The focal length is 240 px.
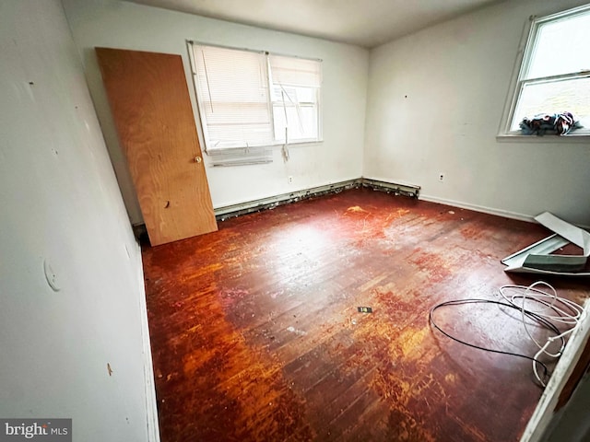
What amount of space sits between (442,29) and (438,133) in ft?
4.34

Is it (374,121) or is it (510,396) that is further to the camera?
(374,121)

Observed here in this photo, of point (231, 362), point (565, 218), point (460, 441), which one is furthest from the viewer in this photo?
point (565, 218)

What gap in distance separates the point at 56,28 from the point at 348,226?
2.96 m

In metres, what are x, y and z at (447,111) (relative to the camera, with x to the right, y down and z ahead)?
(2.17, -1.56, 3.35)

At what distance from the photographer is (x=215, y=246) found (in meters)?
2.63

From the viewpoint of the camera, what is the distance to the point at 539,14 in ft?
7.93

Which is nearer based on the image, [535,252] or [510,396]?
[510,396]

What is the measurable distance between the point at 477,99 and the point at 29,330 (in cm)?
422

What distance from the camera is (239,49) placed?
2.95 metres

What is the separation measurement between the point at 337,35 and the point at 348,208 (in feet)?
8.30

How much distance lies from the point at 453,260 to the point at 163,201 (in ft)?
10.1

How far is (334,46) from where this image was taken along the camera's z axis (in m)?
3.70

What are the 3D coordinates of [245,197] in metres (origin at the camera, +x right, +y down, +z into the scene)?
(-0.74, -0.35, 3.53)

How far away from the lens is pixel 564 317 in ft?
5.02

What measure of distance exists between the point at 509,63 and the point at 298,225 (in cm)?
309

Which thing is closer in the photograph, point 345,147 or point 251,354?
point 251,354

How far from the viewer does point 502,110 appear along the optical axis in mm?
2861

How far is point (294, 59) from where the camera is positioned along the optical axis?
339 centimetres

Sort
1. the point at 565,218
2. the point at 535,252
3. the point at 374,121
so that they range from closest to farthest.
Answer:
the point at 535,252 → the point at 565,218 → the point at 374,121

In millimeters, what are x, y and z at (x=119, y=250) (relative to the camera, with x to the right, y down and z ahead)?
(-1094, 181, 1465)

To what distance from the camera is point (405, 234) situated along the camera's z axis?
108 inches

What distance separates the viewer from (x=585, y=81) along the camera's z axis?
2318 mm
